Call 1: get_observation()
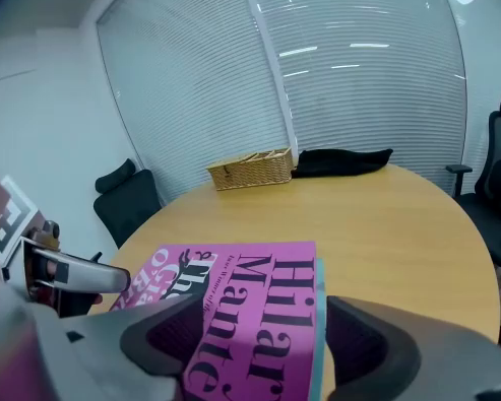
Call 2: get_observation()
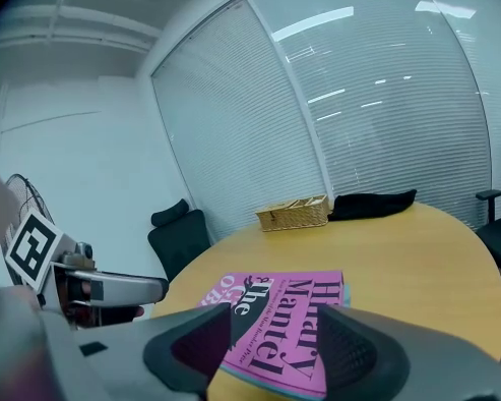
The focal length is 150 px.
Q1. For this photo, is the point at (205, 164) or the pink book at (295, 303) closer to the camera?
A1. pink book at (295, 303)

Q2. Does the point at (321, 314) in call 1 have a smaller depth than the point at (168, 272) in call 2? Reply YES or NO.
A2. YES

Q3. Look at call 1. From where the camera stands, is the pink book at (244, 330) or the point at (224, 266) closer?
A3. pink book at (244, 330)

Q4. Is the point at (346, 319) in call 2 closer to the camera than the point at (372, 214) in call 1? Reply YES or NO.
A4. YES

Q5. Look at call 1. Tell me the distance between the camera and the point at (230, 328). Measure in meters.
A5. 0.090

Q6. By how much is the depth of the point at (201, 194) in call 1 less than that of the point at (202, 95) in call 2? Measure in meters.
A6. 0.372

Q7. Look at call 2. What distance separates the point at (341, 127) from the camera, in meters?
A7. 0.684

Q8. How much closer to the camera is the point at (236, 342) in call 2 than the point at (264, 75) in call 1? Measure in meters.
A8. 0.493

